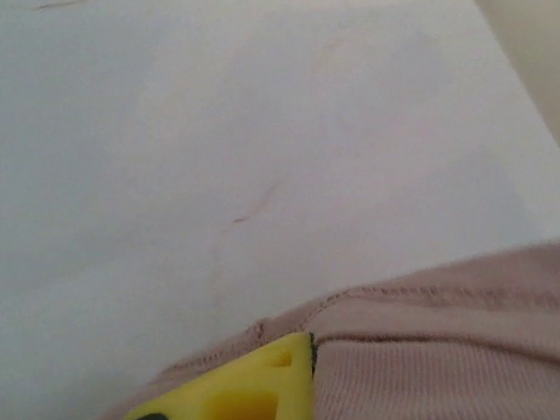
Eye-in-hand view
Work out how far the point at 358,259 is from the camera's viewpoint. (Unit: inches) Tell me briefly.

From where the picture was taken, the point at 358,259 is about 13.3 inches away.

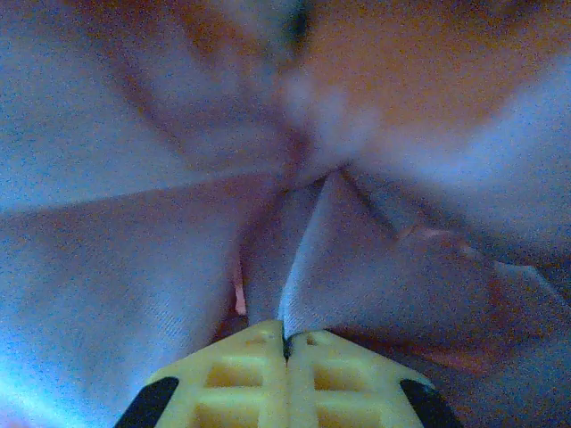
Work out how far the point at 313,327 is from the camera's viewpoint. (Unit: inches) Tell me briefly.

From where the picture was taken, the point at 313,327 is about 3.2 inches away.

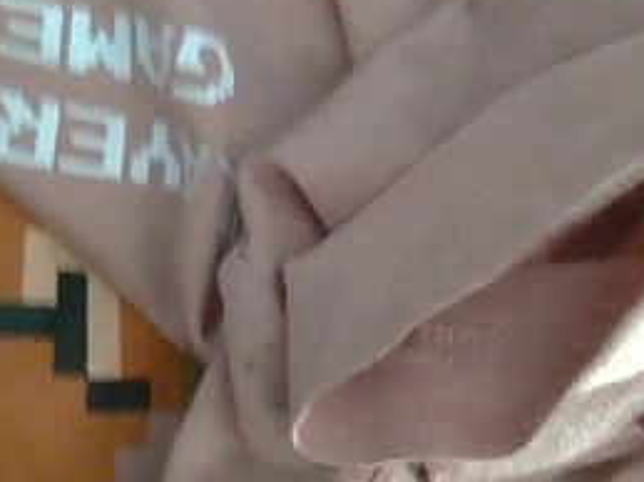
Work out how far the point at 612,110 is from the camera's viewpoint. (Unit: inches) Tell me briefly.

From where the picture was taken, the point at 612,110 is about 6.0 inches away.

